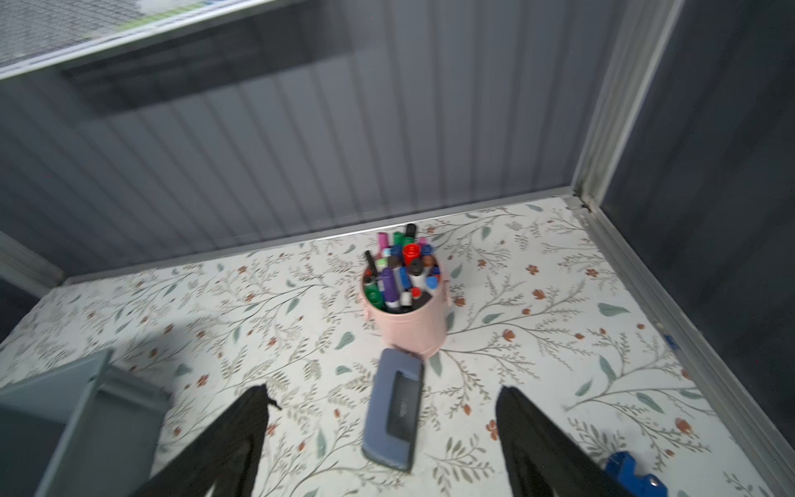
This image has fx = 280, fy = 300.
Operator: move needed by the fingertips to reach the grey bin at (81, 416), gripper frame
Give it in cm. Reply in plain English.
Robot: 32.6cm to the left, 19.9cm down and 12.3cm forward to reach the grey bin.
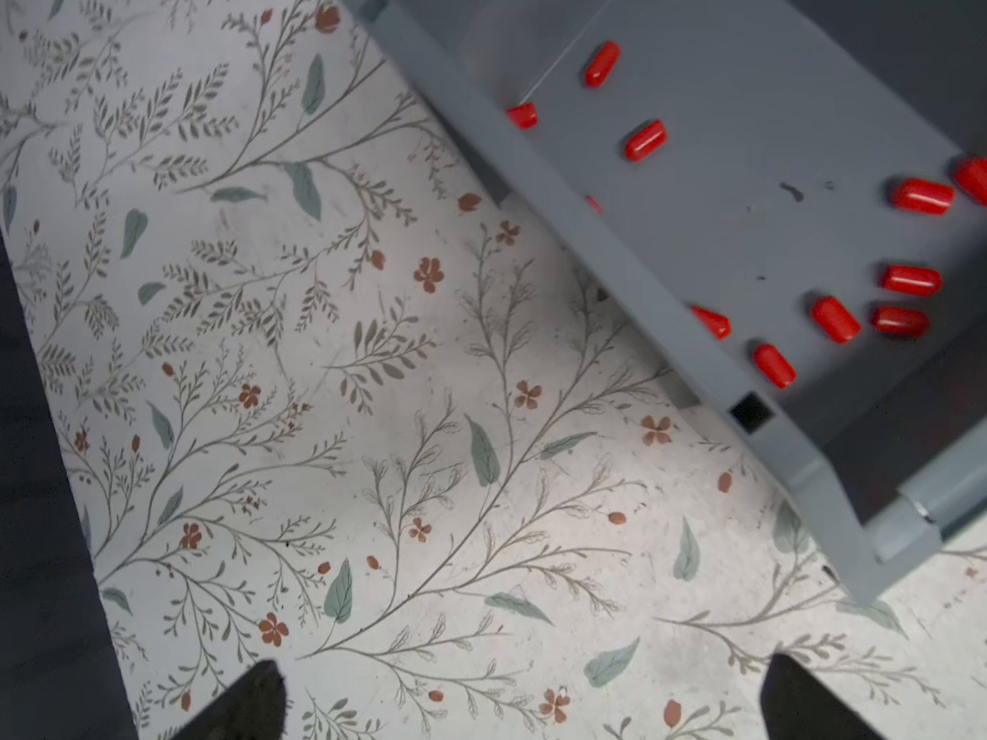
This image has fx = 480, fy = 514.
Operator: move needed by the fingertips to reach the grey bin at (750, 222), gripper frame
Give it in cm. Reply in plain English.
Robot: 10.1cm to the right, 6.2cm up and 15.7cm forward to reach the grey bin.
